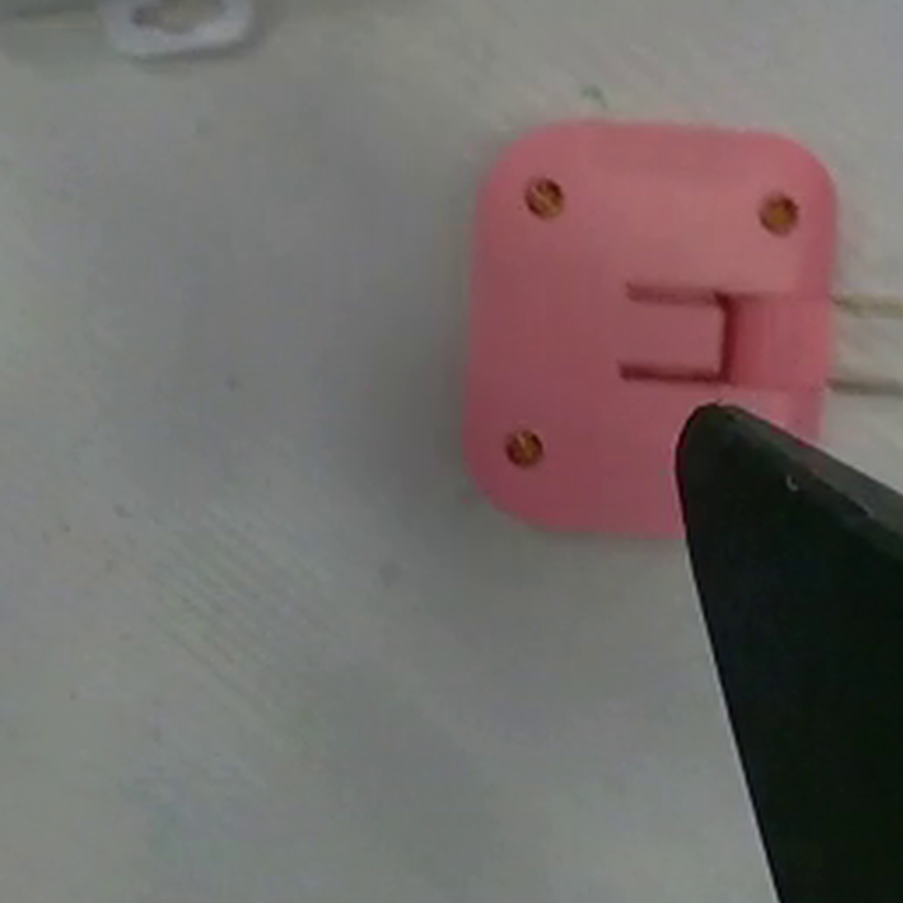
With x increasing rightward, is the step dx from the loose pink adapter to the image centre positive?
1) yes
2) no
2)
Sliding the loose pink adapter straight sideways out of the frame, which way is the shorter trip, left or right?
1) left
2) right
2)
